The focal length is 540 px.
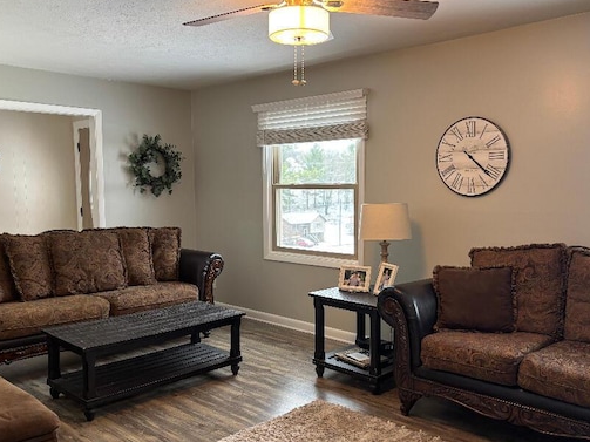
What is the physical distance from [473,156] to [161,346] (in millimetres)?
3003

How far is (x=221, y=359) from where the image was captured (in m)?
3.89

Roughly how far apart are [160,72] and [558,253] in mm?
3774

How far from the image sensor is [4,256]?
167 inches

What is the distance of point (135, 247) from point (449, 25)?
3.21 meters

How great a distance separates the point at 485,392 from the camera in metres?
2.86

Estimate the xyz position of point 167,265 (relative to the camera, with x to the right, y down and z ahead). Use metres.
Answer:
(-1.19, 0.42, 5.04)

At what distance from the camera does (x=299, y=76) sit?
16.7 feet

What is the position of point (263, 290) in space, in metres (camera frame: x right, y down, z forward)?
(-0.32, 0.71, 5.51)

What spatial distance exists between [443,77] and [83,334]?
3115mm

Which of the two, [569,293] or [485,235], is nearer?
[569,293]

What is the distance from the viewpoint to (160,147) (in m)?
5.87

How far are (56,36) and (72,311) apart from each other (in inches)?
77.9

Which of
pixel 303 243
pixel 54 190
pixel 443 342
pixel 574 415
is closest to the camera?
pixel 574 415

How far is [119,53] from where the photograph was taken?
438cm

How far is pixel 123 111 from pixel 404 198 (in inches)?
122

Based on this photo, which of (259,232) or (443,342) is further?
(259,232)

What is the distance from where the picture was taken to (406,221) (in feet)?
12.8

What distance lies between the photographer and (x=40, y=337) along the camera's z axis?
12.6ft

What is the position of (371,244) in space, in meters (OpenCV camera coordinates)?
(0.65, 0.20, 4.60)

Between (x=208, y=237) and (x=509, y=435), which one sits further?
(x=208, y=237)

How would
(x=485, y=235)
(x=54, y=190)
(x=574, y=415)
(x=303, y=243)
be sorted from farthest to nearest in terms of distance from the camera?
1. (x=54, y=190)
2. (x=303, y=243)
3. (x=485, y=235)
4. (x=574, y=415)

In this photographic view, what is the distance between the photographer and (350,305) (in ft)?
12.2
